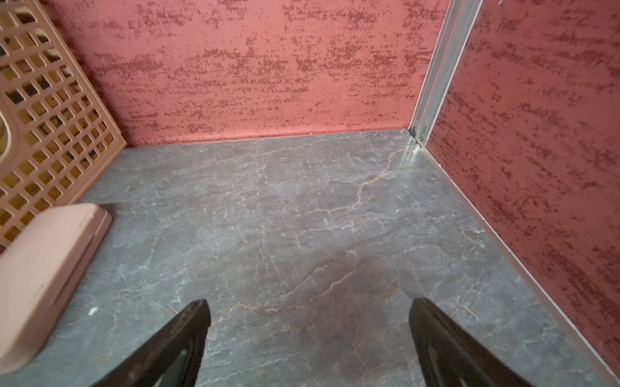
Input: Work out how far the gripper fingertips are from the beige file organiser located at (x=61, y=139). I need it in cm. Round it.
Output: 44
